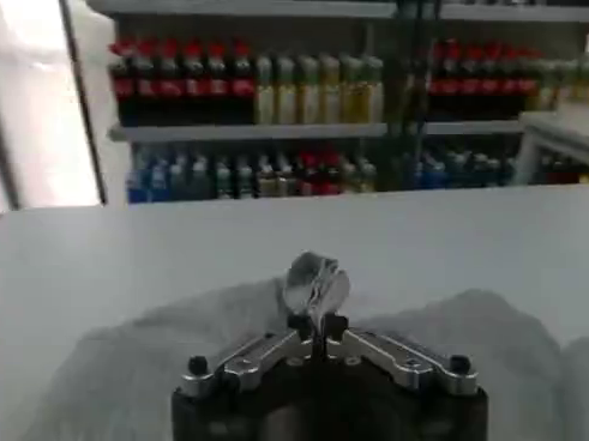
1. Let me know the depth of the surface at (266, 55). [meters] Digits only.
1.33
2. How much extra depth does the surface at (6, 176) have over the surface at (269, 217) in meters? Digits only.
1.30
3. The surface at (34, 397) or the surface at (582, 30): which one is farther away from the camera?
surface at (582, 30)
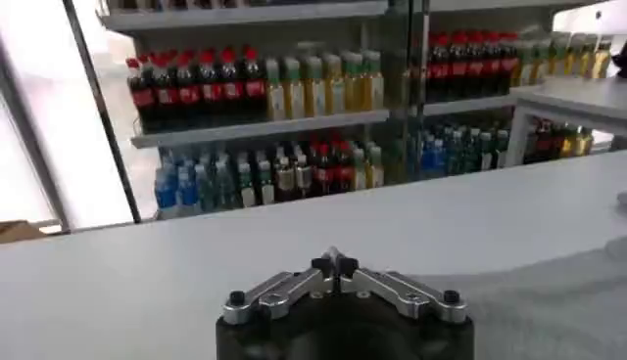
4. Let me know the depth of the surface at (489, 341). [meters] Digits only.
0.21
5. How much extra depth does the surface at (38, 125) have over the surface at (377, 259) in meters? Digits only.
1.26
